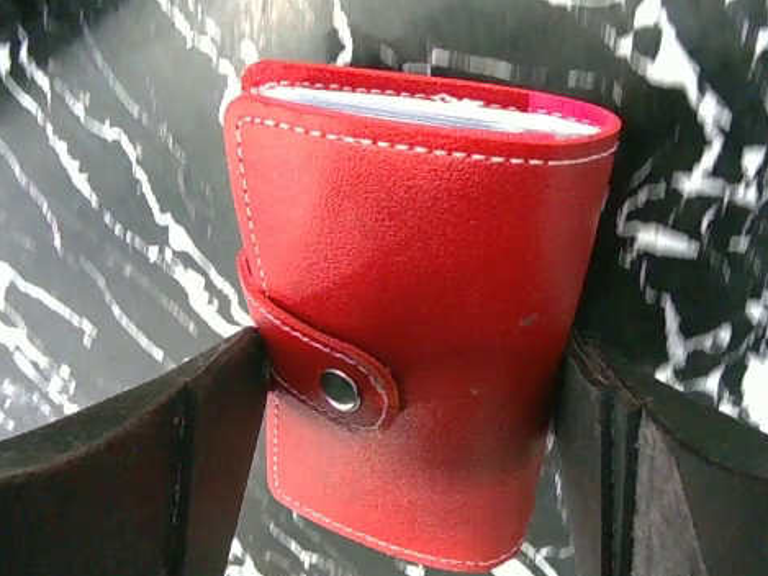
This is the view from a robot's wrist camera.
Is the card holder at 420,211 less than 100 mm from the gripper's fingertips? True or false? True
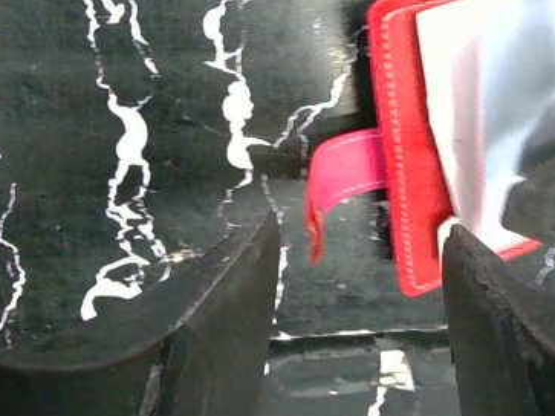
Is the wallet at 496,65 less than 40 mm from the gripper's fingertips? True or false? False
